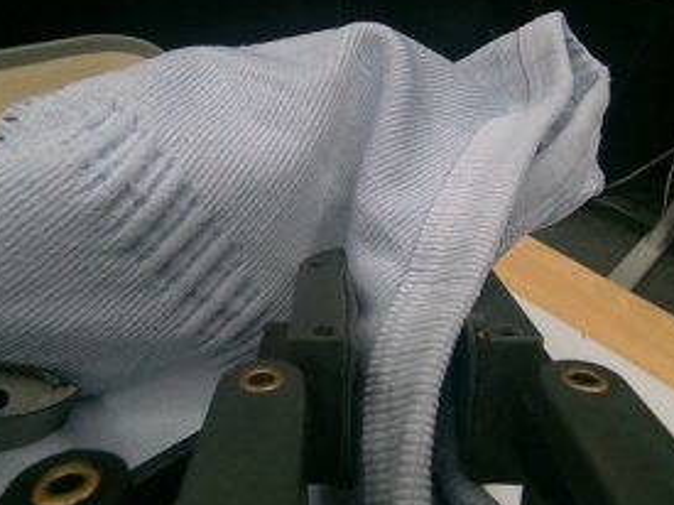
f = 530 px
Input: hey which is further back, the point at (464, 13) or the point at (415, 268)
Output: The point at (464, 13), by depth.
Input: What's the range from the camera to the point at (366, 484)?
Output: Close to 7.3 cm.
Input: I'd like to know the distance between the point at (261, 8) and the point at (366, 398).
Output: Roughly 139.4 cm in a straight line.
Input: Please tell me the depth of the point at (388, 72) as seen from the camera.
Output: Somewhere near 9.9 cm.
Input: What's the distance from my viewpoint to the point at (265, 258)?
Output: Its depth is about 8.7 cm.
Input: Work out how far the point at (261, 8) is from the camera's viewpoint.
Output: Roughly 131.1 cm.
